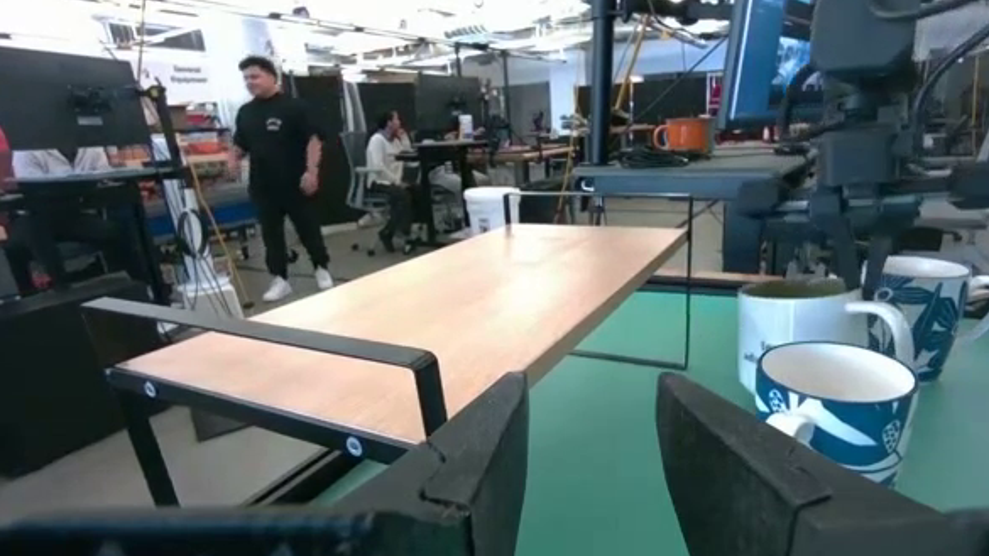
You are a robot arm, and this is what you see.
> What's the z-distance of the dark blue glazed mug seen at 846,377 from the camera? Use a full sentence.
The range from the camera to the dark blue glazed mug seen at 846,377 is 31.1 centimeters.
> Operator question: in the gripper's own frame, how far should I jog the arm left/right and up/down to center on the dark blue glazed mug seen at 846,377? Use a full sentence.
The alignment correction needed for the dark blue glazed mug seen at 846,377 in gripper coordinates is 16.2 centimeters to the right and 9.3 centimeters down.
